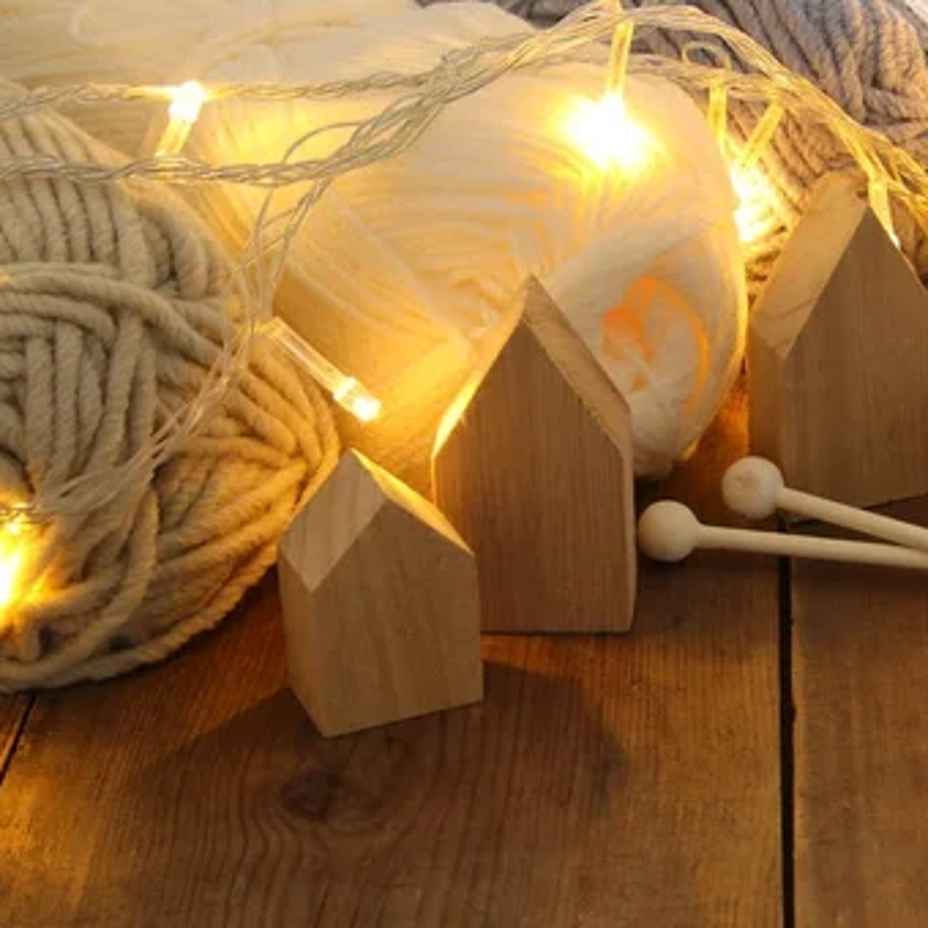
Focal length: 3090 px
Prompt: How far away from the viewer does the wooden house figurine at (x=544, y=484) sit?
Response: 0.696 metres.

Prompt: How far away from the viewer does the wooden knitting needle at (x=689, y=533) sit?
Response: 0.724 metres.

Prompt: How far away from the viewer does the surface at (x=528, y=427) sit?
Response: 0.690 metres.

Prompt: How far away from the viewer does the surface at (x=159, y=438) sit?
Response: 0.680 metres.

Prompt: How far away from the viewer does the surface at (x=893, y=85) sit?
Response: 0.819 metres.

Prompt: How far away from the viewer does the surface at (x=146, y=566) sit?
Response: 0.685 metres.

